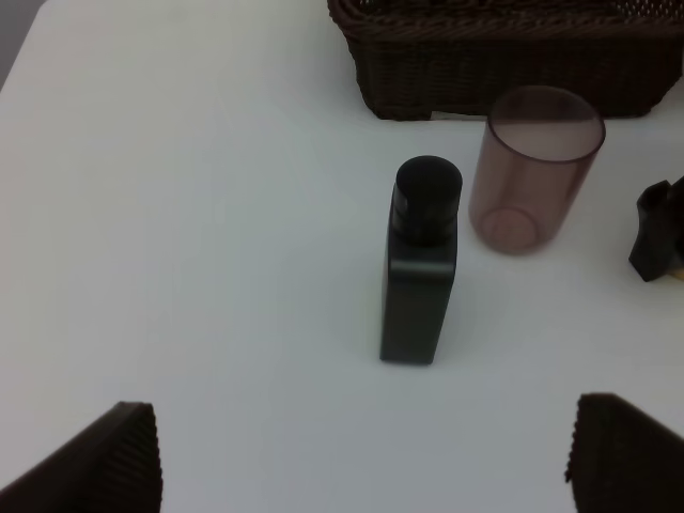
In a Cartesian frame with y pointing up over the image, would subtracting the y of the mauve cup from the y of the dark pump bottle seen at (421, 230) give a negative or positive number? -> negative
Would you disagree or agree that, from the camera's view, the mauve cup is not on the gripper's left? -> agree
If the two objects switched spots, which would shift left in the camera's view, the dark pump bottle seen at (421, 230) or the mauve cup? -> the mauve cup
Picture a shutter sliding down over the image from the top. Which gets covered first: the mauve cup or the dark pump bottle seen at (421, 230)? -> the mauve cup
